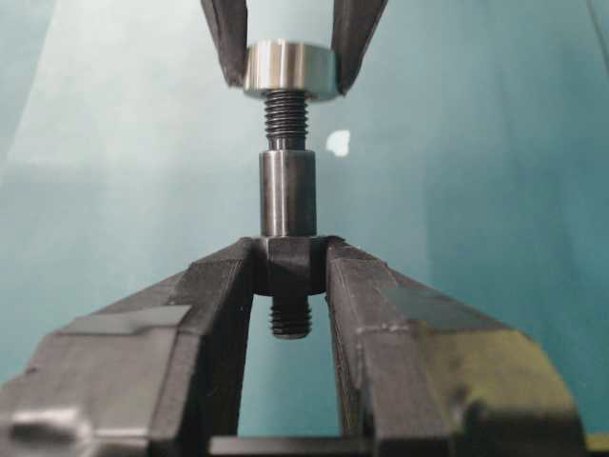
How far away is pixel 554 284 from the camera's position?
264mm

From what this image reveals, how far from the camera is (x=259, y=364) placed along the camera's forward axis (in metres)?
0.270

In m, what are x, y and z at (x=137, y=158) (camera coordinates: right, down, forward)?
(-0.081, -0.039, 0.308)

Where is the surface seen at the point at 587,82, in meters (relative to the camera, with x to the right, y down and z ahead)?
(0.132, -0.071, 0.284)

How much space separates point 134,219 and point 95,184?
0.029m

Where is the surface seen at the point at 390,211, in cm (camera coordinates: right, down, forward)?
(4.1, -1.2, 27.9)

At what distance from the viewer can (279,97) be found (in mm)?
158

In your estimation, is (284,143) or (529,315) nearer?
(284,143)

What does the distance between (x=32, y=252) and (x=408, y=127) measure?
0.186 metres

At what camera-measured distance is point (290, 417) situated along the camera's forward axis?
25.8cm

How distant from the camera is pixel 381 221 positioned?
27.8 cm

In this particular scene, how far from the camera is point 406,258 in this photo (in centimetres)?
27.5

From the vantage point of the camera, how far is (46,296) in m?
0.280

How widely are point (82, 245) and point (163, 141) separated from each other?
65 millimetres

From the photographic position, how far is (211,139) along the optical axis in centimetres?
31.0

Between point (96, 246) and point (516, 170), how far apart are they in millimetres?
196

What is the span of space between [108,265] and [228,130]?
0.290 ft

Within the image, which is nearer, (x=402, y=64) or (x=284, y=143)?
(x=284, y=143)

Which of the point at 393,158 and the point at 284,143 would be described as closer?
the point at 284,143

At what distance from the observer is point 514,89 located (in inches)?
11.41

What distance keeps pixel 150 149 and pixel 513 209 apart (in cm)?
17.6
